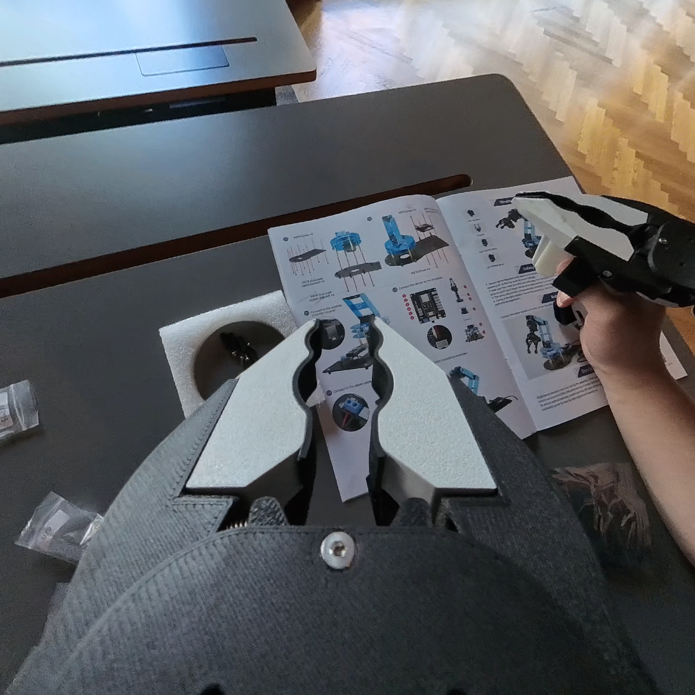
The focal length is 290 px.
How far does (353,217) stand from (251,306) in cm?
15.4

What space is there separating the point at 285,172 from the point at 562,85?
298.6cm

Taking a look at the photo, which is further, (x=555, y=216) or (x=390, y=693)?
(x=555, y=216)

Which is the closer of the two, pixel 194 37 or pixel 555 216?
pixel 555 216

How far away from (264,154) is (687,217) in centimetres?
289.2

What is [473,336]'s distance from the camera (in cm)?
30.2

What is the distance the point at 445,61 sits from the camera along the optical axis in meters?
2.04

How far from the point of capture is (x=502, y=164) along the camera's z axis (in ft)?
1.28

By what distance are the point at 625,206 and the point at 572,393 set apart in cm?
17.9

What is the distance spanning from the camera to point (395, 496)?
0.07m

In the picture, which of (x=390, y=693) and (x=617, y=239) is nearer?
(x=390, y=693)

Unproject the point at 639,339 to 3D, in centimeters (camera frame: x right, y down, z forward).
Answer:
(26.2, -0.7, 26.1)

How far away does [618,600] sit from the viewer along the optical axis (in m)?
0.26

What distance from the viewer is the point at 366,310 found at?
0.30 meters

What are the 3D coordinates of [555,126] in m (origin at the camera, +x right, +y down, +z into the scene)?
(1.432, -1.524, 2.008)

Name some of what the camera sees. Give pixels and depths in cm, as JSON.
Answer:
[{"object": "booklet", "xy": [432, 300], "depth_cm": 30.7}, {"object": "counter", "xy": [188, 210], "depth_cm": 31.3}, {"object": "foam block", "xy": [180, 338], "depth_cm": 26.2}]

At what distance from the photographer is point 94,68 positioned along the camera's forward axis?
0.84 meters

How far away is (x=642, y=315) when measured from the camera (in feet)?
0.84
